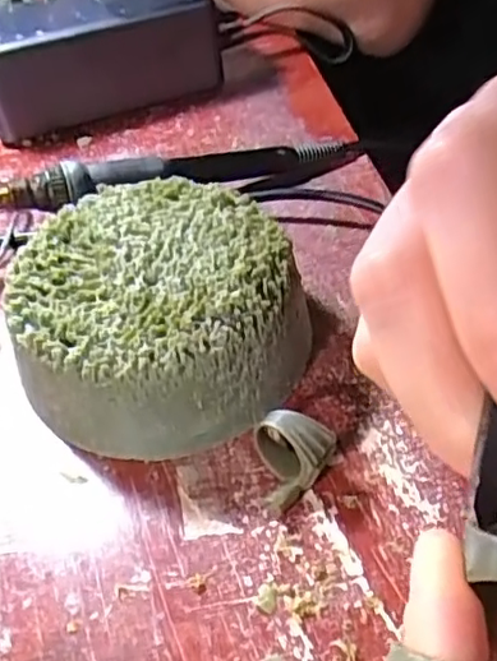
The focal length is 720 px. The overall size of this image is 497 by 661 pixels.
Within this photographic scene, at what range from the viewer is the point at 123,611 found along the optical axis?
0.212 meters

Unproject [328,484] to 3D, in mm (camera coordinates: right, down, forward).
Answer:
(27, 52, 237)

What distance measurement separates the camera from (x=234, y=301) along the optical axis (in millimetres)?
241

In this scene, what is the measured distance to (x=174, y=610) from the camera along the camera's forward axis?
21.1cm

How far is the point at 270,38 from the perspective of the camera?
1.503 ft

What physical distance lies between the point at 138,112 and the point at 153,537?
0.874 feet

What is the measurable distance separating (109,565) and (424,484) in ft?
0.346

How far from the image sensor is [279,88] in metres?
0.433

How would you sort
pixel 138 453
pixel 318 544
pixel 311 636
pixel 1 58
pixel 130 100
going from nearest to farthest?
pixel 311 636 < pixel 318 544 < pixel 138 453 < pixel 1 58 < pixel 130 100

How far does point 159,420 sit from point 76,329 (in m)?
0.040

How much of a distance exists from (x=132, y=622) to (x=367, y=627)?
0.070m

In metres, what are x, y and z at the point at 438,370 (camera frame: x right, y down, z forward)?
(0.030, 0.006, 0.113)

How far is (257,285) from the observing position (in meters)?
0.247

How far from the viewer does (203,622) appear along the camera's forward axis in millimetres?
208

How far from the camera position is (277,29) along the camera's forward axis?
0.457m

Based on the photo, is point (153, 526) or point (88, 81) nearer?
point (153, 526)

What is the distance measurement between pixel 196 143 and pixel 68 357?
198 millimetres

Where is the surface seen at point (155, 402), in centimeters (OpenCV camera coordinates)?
(-3.0, 2.4, 23.6)

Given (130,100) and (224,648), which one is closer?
(224,648)

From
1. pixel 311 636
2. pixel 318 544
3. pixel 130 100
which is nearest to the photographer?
pixel 311 636

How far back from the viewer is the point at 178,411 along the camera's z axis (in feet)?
0.785

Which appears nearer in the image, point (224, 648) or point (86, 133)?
point (224, 648)

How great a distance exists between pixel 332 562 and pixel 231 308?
3.47 inches
